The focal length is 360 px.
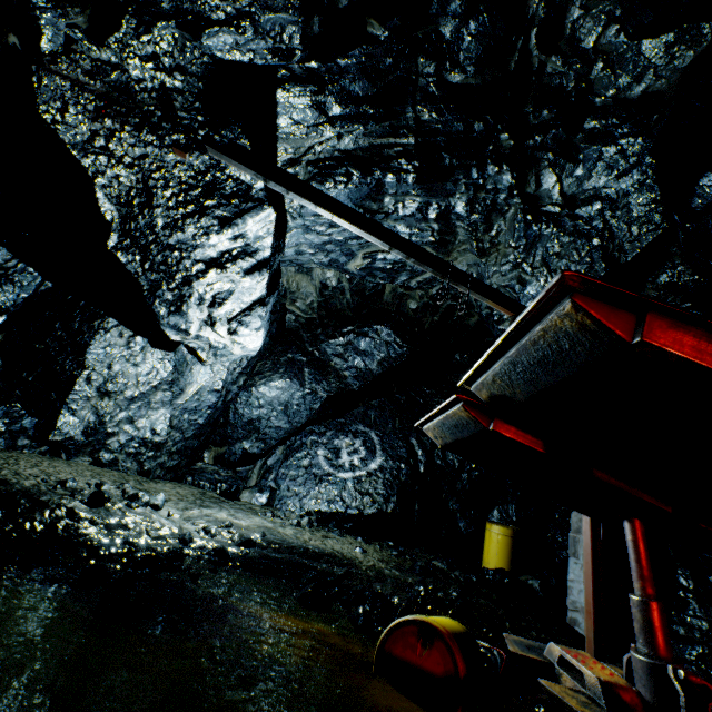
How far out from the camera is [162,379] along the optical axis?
790cm

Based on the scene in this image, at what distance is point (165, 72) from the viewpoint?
2924 mm

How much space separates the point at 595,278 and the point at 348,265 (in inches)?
262

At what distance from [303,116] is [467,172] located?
99.2 inches

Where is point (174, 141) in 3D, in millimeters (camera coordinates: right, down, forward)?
(-1728, -2035, 3383)

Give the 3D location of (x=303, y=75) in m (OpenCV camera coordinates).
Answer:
(-0.59, -3.16, 4.01)

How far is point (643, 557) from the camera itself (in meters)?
3.43

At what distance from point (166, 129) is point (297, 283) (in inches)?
258

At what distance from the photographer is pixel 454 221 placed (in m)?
6.30

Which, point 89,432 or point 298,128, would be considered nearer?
point 298,128

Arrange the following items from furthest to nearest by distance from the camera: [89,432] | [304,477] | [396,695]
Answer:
[304,477] → [89,432] → [396,695]

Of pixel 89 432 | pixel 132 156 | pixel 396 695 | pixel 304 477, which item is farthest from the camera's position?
pixel 304 477

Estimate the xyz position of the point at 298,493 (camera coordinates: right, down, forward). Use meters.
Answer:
(-1.50, 3.59, 9.30)

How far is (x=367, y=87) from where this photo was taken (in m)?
4.29

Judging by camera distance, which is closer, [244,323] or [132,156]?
[132,156]

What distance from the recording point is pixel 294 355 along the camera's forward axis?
10.8 metres

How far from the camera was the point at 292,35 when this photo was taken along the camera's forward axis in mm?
2662

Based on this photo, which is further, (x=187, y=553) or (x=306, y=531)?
(x=306, y=531)

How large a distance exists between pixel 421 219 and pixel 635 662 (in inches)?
242

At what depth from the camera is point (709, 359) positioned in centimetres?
140

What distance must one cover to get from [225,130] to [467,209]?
393 cm

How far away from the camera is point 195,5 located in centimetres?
234

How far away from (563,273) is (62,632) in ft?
12.8
